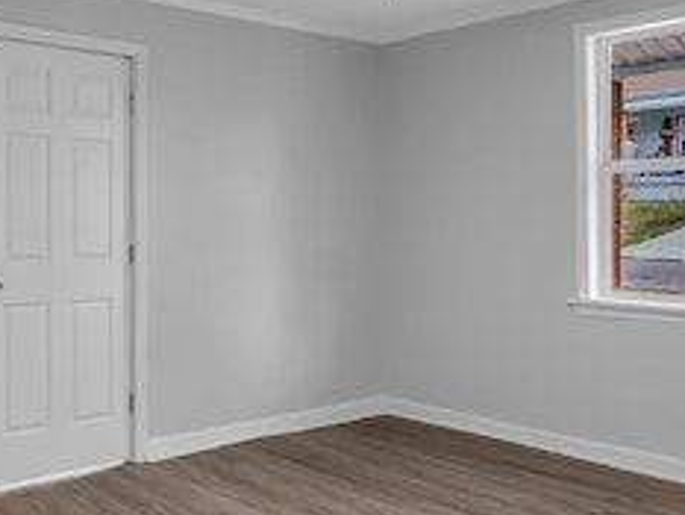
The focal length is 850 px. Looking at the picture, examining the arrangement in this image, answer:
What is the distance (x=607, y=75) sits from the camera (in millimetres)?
4819

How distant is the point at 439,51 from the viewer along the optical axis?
17.6 ft

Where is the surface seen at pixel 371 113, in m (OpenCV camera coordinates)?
(0.15, -0.95, 5.63)

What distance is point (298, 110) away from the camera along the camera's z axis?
5.16 metres

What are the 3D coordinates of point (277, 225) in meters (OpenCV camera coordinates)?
(-0.41, -0.20, 5.08)

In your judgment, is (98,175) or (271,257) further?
(271,257)

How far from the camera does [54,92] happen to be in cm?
395

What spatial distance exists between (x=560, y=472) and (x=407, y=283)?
1.52 meters

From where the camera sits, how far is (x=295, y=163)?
5.16m

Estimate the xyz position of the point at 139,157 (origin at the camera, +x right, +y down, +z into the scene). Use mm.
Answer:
(-1075, -525, 4315)

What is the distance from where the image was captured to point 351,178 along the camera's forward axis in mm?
5517

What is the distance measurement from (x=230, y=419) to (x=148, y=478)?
0.79 m

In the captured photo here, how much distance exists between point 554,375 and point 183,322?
2.04 m

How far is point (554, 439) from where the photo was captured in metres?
4.95

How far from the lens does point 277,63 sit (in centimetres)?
502

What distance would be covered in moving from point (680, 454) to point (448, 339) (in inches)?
54.6

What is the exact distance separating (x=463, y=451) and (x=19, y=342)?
2.45m

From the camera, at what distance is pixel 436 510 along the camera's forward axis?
12.8ft

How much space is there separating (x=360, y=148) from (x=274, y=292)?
1.15 metres
